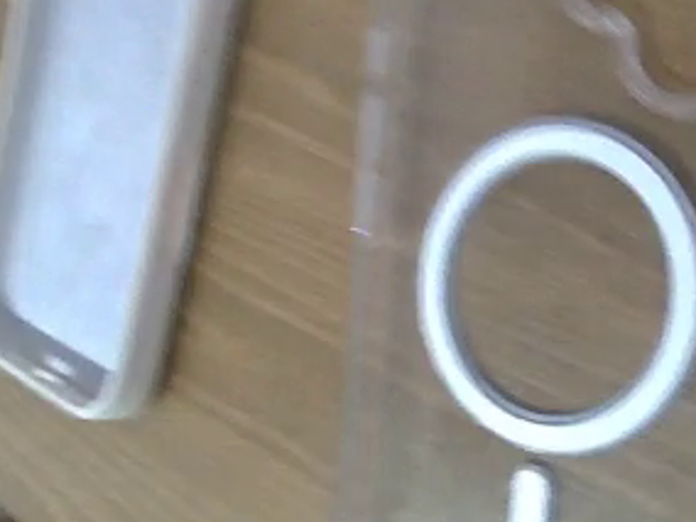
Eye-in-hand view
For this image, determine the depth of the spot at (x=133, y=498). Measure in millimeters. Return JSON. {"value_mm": 239}
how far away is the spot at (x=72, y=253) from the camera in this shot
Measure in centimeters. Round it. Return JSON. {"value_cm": 25}
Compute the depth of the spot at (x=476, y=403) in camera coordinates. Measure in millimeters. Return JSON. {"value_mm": 169}
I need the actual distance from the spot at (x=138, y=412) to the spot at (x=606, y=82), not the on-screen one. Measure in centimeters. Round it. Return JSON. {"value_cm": 14}
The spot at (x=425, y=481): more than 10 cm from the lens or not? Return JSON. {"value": true}
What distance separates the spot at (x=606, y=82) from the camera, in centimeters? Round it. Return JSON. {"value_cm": 16}
